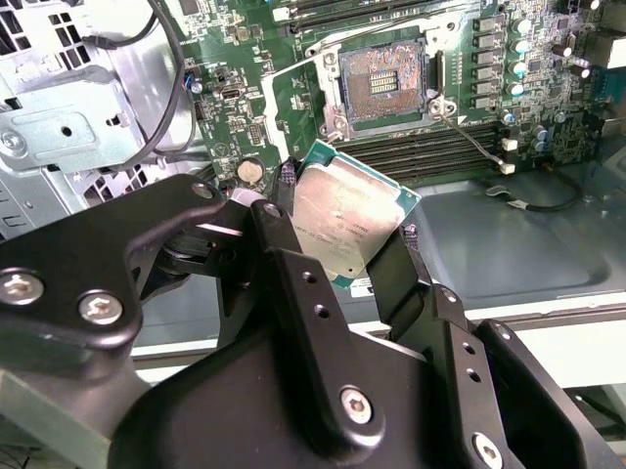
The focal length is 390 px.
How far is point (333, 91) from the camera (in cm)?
27.6
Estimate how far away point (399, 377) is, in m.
0.08
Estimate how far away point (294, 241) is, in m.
0.11
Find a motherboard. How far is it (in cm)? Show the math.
Location: (379, 78)
Opposite edges: (195, 95), (618, 95)
Apparent size = 618 - 195 = 423 px
Physical size ≈ 30.3 cm
Distance from the camera = focal length · physical size / apparent size = 390 · 30.3 / 423 = 27.9 cm
